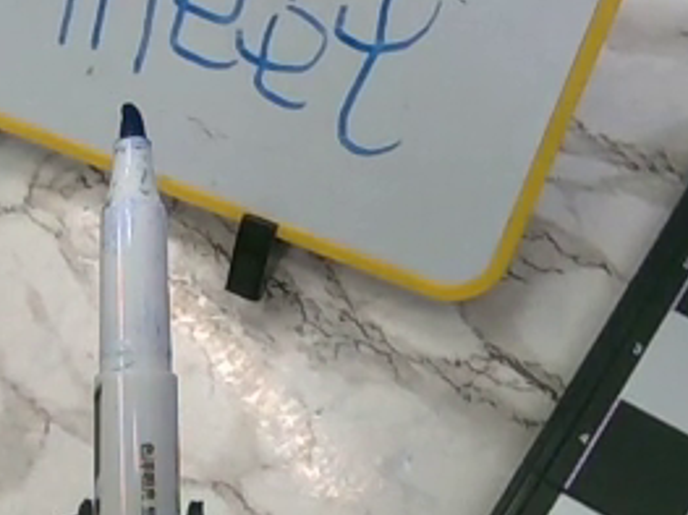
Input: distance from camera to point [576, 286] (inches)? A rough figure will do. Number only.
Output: 15
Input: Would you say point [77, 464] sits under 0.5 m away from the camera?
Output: Yes.
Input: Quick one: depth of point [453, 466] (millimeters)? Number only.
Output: 361
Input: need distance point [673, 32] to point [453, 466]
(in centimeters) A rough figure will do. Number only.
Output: 19
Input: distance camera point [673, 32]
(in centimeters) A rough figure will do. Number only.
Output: 43
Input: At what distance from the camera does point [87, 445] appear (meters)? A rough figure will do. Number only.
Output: 0.37
